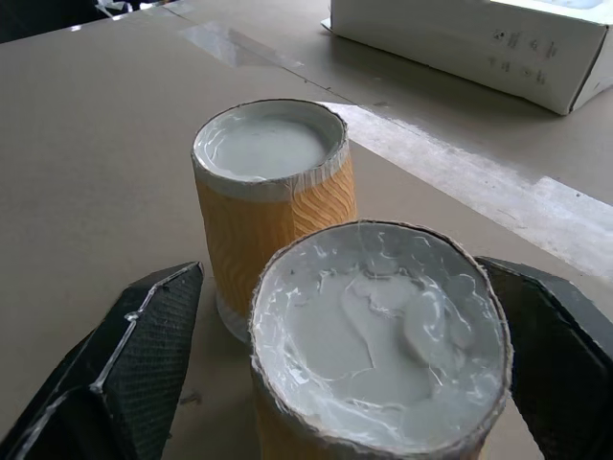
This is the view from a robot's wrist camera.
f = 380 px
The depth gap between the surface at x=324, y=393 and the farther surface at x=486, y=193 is fifteen centimetres.
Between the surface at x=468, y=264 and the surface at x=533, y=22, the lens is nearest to the surface at x=468, y=264.
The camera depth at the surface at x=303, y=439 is six centimetres.
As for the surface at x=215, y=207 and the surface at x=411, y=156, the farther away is the surface at x=411, y=156.
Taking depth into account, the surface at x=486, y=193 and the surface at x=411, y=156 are five centimetres apart.
